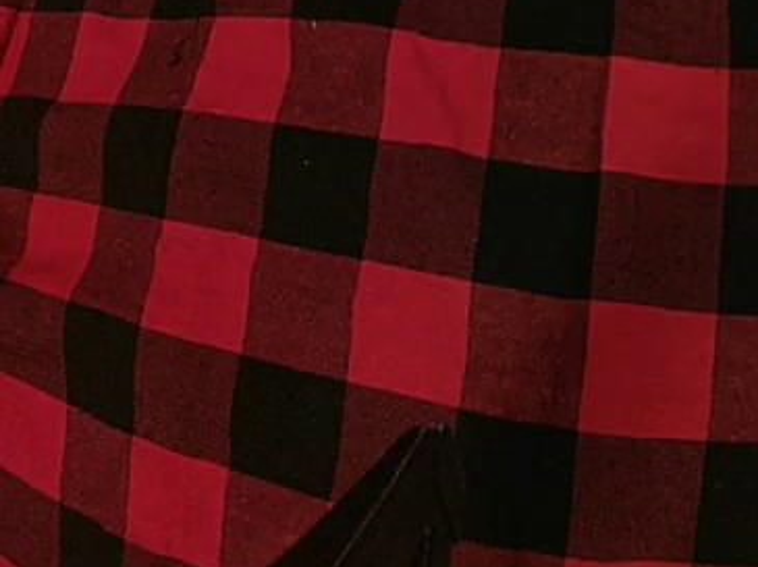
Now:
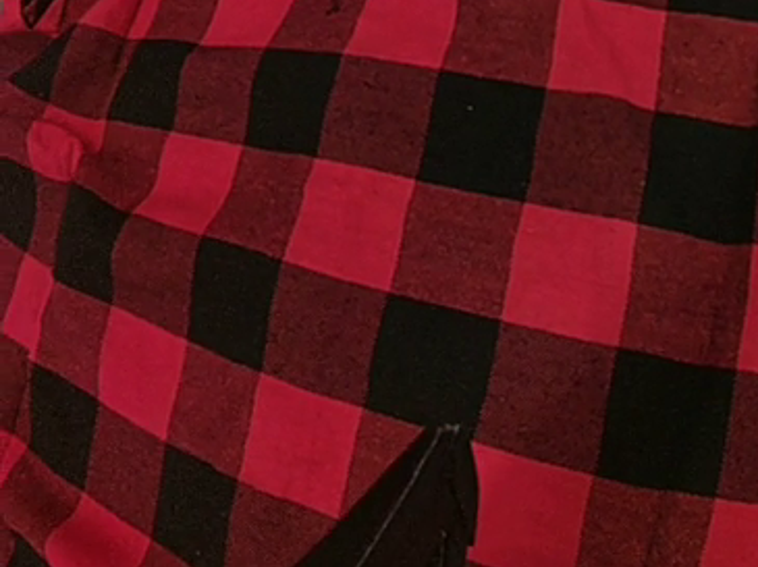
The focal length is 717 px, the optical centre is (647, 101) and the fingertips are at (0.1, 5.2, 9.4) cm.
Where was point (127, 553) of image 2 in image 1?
out of view
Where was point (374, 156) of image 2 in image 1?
[218, 216]
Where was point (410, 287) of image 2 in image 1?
[260, 349]
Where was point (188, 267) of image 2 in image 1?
[59, 332]
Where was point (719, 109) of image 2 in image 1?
[555, 154]
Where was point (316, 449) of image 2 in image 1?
[190, 509]
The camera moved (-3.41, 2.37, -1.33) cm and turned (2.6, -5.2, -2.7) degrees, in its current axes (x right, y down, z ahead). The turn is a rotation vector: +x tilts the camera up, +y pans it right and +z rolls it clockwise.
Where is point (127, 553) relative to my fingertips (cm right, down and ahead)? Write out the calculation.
Match in image 1: out of view, so can't triangulate
Estimated depth ≈ 18.0 cm
Right of the camera ≈ -19.4 cm
Down from the camera ≈ 16.9 cm
From the fingertips = (right, down, depth) − fingertips = (-19.4, 16.9, 18.0) − (0.1, 5.2, 9.4) = (-19.5, 11.7, 8.6) cm
Would closing now pinch that exact spot? no
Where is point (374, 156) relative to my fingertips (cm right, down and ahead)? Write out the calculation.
Match in image 1: (218, 216)
Lens distortion: too large to triangulate
Estimated depth ≈ 23.9 cm
Right of the camera ≈ -9.6 cm
Down from the camera ≈ 1.9 cm
From the fingertips = (right, down, depth) − fingertips = (-9.6, 1.9, 23.9) − (0.1, 5.2, 9.4) = (-9.7, -3.3, 14.5) cm
Would closing now pinch that exact spot? no
